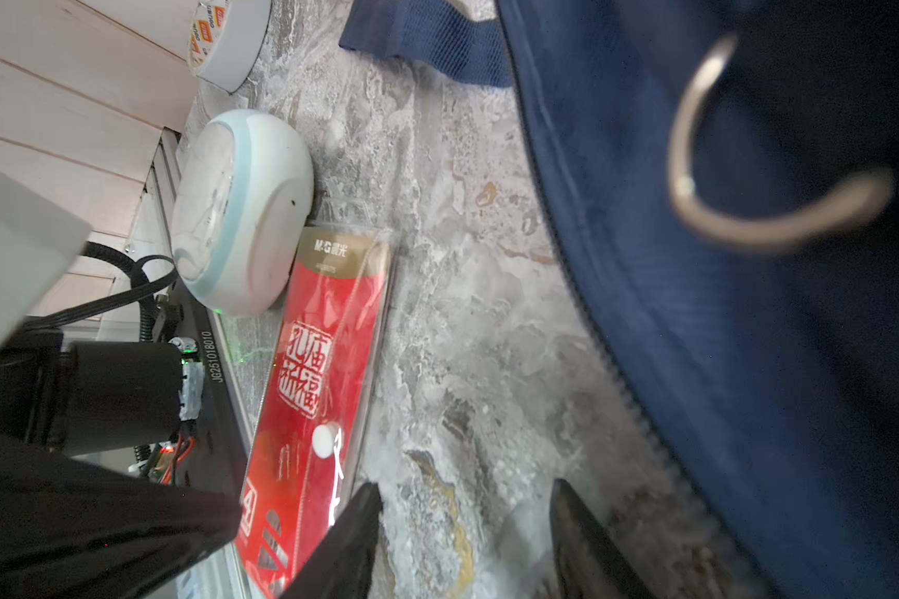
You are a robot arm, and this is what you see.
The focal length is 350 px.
Distance-wise, which is closer to the fingertips: the red packet or the blue strap? Format: JSON
=> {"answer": "red packet"}
